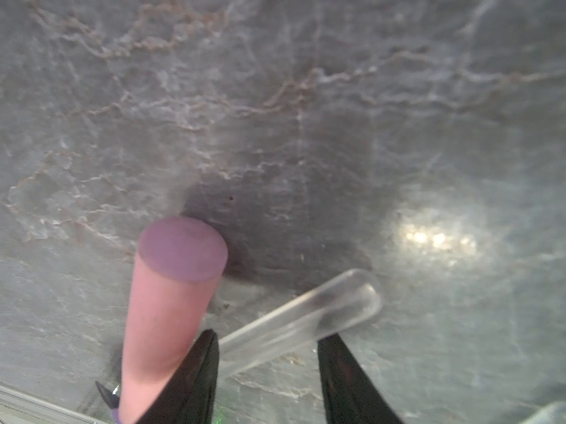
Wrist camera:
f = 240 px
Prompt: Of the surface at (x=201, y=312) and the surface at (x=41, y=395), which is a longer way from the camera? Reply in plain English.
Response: It's the surface at (x=41, y=395).

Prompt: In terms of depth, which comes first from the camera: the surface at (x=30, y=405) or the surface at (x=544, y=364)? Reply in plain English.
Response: That's the surface at (x=544, y=364).

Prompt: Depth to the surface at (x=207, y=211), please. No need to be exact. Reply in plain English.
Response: 8 cm, roughly.

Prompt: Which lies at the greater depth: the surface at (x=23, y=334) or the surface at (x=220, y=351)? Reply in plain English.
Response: The surface at (x=23, y=334) is the farther one.

